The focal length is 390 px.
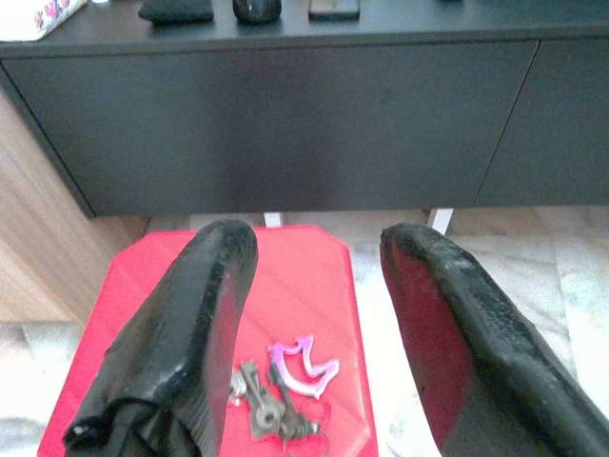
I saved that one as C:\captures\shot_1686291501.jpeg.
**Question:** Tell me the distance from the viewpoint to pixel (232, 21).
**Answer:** 52.6 centimetres.

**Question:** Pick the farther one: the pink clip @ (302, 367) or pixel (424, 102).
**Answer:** Pixel (424, 102).

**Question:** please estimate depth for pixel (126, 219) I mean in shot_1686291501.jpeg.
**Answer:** 90.4 centimetres.

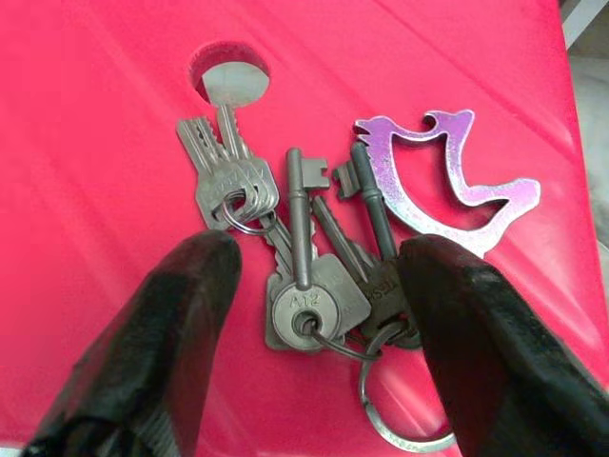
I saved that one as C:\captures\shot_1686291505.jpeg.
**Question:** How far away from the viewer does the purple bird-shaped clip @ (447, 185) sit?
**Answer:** 12.8 centimetres.

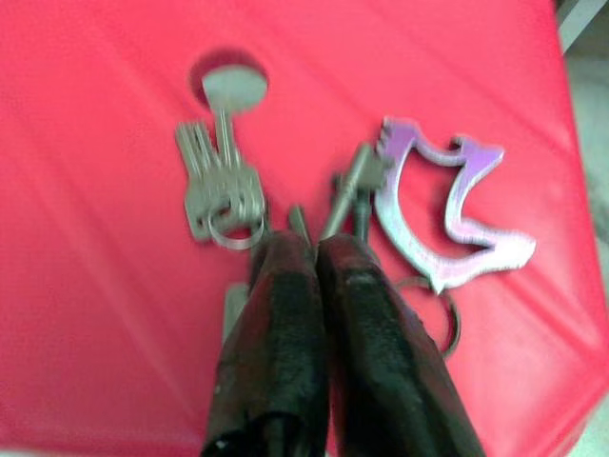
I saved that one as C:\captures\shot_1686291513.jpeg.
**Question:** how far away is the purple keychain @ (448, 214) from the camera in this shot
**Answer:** 11.9 centimetres.

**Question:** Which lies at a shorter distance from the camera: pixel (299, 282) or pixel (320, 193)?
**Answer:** Pixel (299, 282).

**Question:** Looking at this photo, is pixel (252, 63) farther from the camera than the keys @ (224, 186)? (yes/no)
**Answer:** Yes.

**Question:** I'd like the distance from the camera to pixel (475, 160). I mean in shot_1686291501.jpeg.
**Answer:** 64.3 centimetres.

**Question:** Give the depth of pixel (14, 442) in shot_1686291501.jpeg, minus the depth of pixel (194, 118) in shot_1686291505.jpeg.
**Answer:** 55.9 centimetres.

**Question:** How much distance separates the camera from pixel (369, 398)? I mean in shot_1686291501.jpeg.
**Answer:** 31.0 centimetres.

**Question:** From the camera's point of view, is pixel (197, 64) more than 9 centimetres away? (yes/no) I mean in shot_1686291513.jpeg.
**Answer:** Yes.

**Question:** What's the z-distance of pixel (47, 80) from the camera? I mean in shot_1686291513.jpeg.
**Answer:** 14.7 centimetres.

